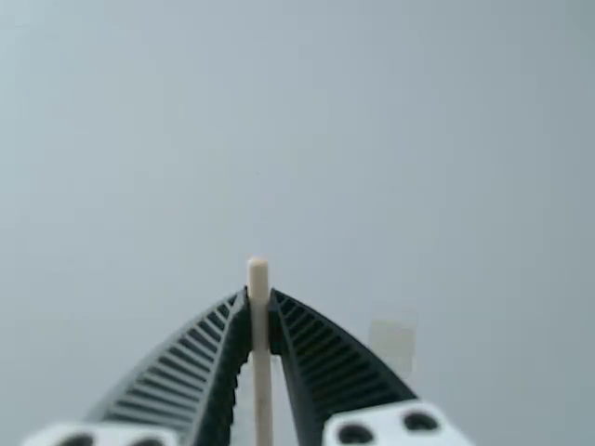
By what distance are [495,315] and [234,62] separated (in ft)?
1.312

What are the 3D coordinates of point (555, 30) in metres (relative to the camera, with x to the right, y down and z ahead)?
(0.292, -0.220, 0.472)

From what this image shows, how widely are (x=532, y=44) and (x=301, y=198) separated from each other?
1.025 feet

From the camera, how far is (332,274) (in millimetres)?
457

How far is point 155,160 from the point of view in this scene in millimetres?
464

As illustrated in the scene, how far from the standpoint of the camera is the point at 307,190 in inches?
18.11

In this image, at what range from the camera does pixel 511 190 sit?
18.23 inches

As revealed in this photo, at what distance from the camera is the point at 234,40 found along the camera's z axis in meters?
0.470

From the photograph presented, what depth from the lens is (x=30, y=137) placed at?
45.5 centimetres

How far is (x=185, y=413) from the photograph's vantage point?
0.078 metres

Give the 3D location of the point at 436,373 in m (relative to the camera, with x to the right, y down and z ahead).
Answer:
(0.150, 0.160, 0.451)

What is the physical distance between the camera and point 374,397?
82 millimetres

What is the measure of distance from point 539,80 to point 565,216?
0.154 meters

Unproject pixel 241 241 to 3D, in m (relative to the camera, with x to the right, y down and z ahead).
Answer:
(-0.061, 0.018, 0.458)

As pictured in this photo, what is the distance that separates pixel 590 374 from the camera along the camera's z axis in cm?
45.4

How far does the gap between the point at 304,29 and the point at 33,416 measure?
499mm

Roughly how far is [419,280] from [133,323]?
309mm

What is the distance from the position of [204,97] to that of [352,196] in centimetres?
19.9
